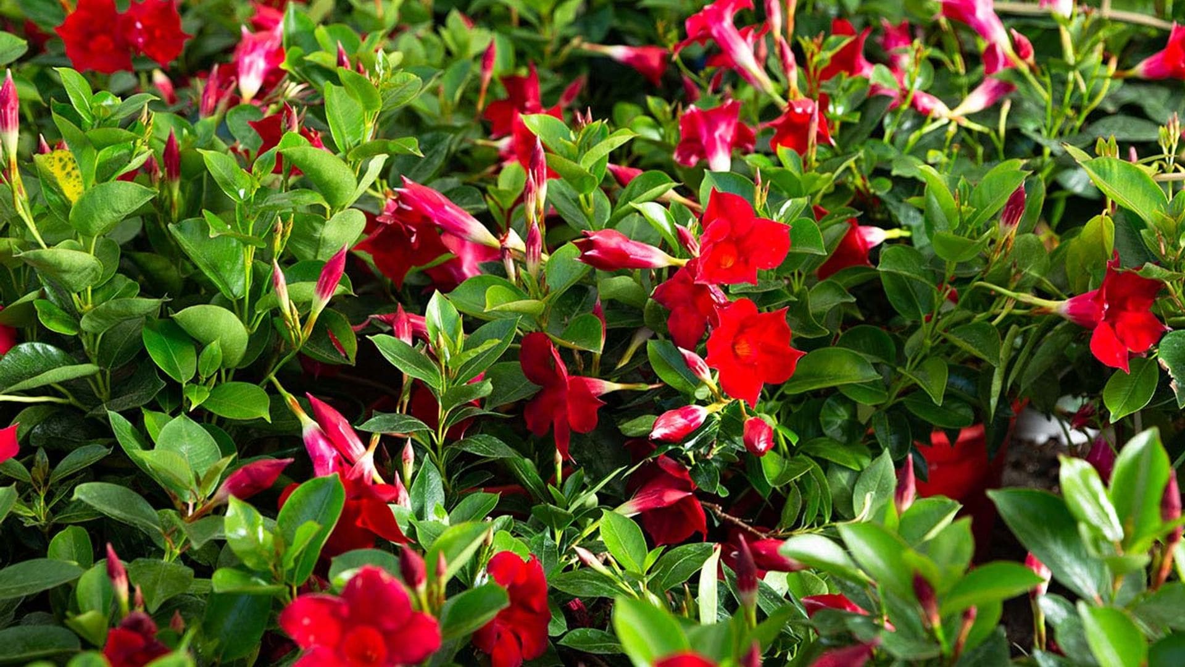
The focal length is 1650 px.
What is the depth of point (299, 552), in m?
0.682
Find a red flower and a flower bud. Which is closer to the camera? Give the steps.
Red flower: pixel (361, 624), depth ≈ 62.7 cm
Flower bud: pixel (620, 252), depth ≈ 81.2 cm
Depths: 62.7 < 81.2
Answer: red flower
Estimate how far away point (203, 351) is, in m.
0.784
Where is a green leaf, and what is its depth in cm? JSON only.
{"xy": [1140, 485], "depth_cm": 64.3}
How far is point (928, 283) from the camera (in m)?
0.857
